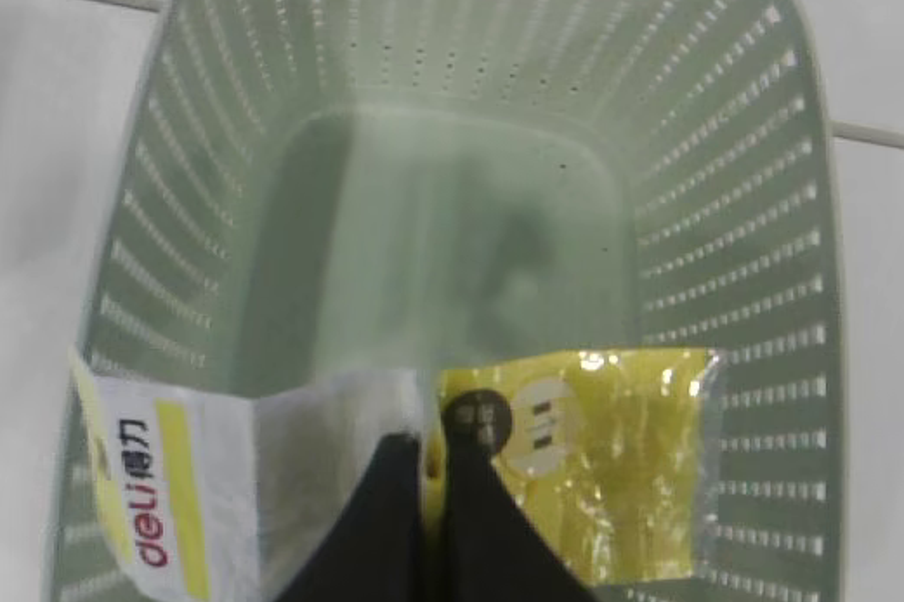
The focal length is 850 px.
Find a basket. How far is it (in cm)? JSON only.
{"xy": [429, 144], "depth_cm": 27.9}
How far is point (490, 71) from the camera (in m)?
0.264
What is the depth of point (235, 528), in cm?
12.7
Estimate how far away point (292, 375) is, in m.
0.256
